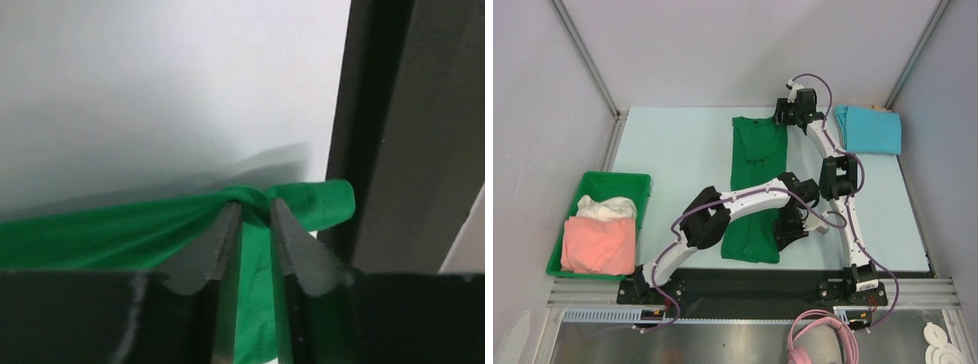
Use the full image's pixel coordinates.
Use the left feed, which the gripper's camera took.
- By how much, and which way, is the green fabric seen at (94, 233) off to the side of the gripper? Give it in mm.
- left by 61 millimeters
